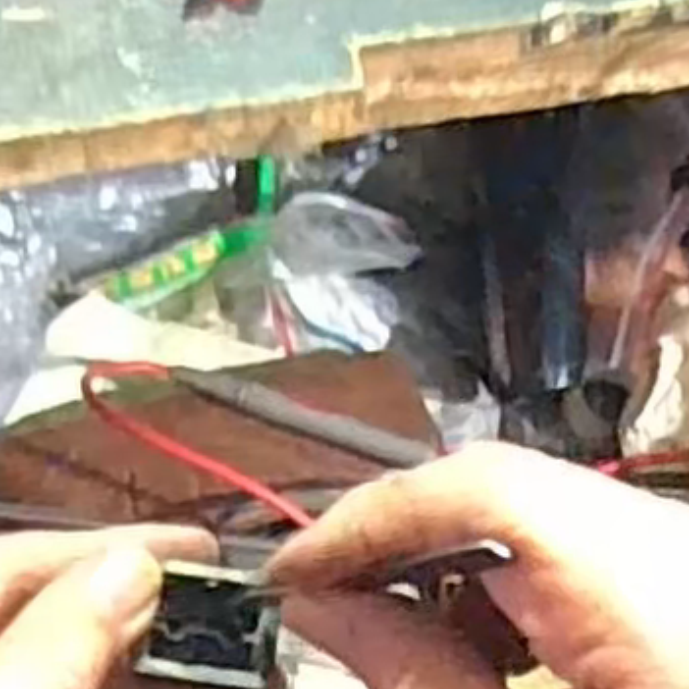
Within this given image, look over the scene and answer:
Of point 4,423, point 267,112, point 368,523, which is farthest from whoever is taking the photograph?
point 4,423

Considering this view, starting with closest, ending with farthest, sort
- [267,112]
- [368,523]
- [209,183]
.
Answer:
[368,523]
[267,112]
[209,183]

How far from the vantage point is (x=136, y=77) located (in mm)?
333

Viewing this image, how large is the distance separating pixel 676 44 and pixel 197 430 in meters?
0.186

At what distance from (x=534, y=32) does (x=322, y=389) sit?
15.5cm

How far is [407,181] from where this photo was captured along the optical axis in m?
0.515

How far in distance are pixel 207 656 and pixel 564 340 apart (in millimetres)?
200

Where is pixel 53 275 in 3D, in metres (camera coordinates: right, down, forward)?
(-0.094, -0.022, 0.462)

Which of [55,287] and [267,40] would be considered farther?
[55,287]

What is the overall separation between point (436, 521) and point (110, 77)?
144 mm

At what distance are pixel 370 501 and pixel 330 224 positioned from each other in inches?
9.67

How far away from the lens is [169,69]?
33.5 centimetres

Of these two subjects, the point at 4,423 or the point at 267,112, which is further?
the point at 4,423

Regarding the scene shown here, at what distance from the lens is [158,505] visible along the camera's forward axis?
43.2 cm

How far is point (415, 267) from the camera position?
1.648 ft

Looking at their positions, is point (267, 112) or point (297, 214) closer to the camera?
point (267, 112)

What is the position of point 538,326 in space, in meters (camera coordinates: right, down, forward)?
(0.065, -0.006, 0.477)

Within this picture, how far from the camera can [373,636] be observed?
0.270 metres

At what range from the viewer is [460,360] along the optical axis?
497mm

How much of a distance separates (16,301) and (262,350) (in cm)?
8.3

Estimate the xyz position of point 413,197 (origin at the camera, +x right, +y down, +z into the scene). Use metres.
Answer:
(0.025, -0.053, 0.513)

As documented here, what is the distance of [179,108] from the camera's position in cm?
32.9

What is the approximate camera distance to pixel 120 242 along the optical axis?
0.491 metres
